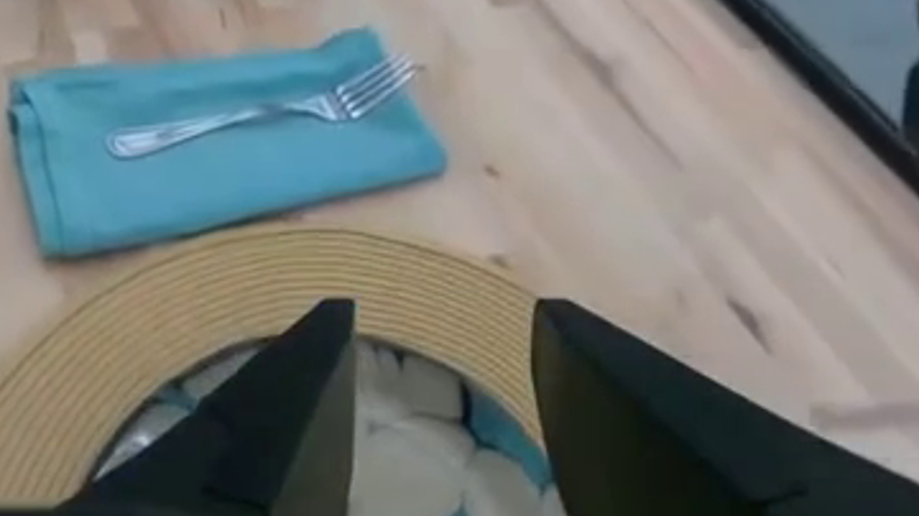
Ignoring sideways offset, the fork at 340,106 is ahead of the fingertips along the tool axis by 40.5 centimetres.
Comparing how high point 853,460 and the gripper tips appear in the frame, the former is lower.
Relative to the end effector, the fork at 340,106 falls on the left.
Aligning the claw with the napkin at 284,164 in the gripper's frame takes 5.9 centimetres left and 9.8 centimetres down.
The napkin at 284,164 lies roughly 37.1 centimetres from the fingertips.
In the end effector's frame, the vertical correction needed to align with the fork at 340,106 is 7.8 centimetres down.
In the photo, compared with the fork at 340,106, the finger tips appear lower.
